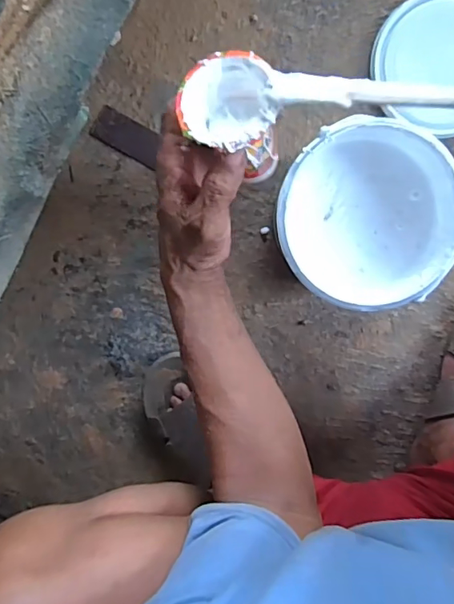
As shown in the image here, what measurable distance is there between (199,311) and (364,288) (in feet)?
0.77

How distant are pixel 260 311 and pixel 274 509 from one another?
320 mm

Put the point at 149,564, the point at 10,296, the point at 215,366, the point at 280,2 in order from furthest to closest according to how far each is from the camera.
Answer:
the point at 10,296 → the point at 280,2 → the point at 215,366 → the point at 149,564

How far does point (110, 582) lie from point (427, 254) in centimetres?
43.3

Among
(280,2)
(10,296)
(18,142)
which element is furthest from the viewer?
(10,296)

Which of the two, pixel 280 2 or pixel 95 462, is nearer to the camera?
pixel 280 2

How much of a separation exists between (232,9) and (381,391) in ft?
1.79

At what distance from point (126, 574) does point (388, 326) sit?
1.538 feet

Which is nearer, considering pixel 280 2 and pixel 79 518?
pixel 79 518

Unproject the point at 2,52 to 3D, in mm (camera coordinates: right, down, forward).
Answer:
(-209, -234, 475)

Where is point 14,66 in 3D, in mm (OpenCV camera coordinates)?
(-194, -217, 465)

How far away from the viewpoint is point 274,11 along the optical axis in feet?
2.08

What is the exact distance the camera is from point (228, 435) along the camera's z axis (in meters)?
0.42

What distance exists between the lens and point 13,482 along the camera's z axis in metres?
0.76

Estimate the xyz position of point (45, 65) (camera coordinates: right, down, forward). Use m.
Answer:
(-0.165, -0.216, 0.462)

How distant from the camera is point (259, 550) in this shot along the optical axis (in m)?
0.35

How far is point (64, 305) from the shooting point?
0.70 metres

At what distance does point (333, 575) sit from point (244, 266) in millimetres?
433

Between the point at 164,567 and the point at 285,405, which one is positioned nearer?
the point at 164,567

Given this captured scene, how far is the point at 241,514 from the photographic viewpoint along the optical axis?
0.39 m

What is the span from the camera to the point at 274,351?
701 millimetres

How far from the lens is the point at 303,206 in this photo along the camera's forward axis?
0.55m

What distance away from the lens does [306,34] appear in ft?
2.09
